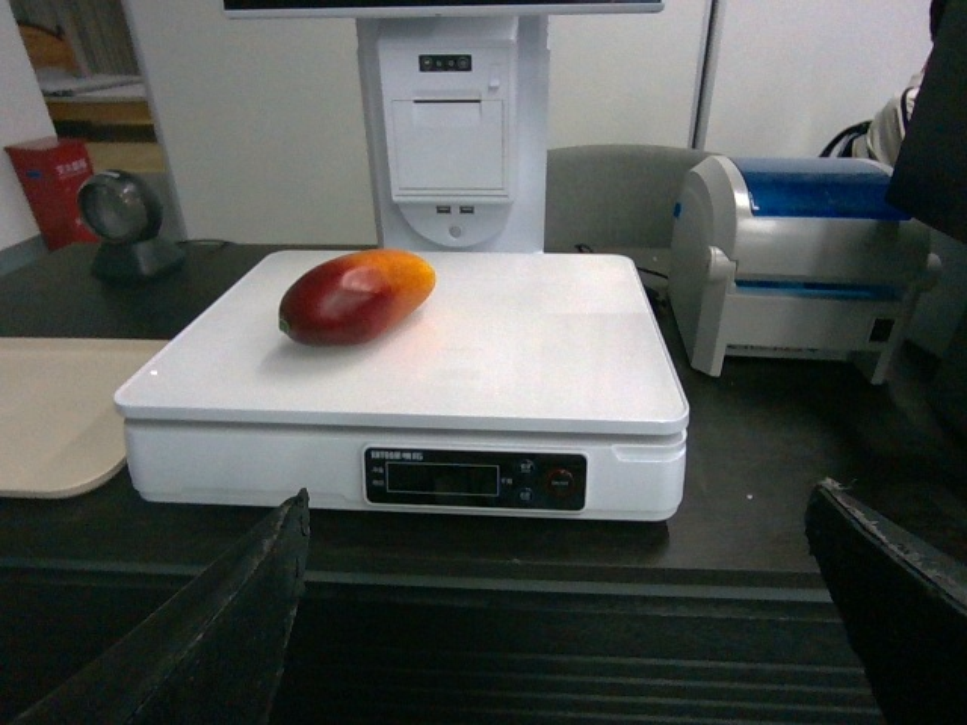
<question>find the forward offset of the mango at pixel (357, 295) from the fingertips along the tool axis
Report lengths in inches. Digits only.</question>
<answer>11.6</answer>
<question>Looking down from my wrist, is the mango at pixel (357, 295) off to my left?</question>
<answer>Yes.</answer>
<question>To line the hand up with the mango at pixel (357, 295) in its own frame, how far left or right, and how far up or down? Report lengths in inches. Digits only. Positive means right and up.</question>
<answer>[-4.1, -3.3]</answer>
